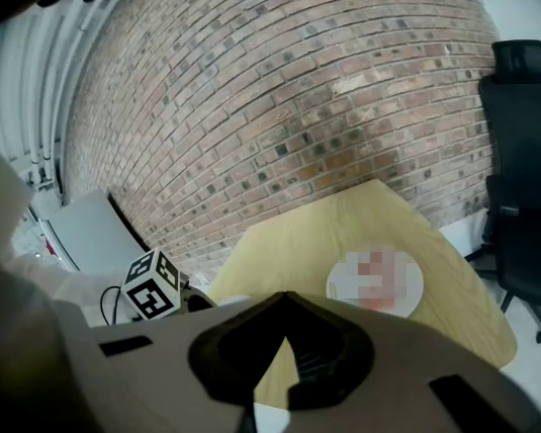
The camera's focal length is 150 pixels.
Which of these is closer to the viewer: pixel (320, 183) or pixel (143, 225)?
pixel (320, 183)
Figure out whether pixel (166, 227) or pixel (267, 85) is nearer the camera.
pixel (267, 85)
Depth estimate for pixel (202, 107), please.
about 52.1 cm
